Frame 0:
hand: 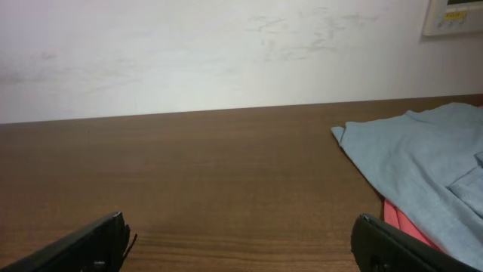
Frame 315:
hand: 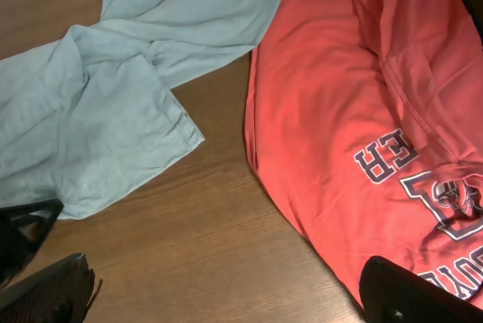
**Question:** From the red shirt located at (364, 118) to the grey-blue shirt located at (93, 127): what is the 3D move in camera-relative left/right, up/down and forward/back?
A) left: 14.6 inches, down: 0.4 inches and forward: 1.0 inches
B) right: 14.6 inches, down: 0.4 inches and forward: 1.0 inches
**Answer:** A) left: 14.6 inches, down: 0.4 inches and forward: 1.0 inches

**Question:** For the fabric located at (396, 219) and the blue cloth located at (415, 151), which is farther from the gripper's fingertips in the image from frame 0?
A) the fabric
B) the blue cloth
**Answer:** B) the blue cloth

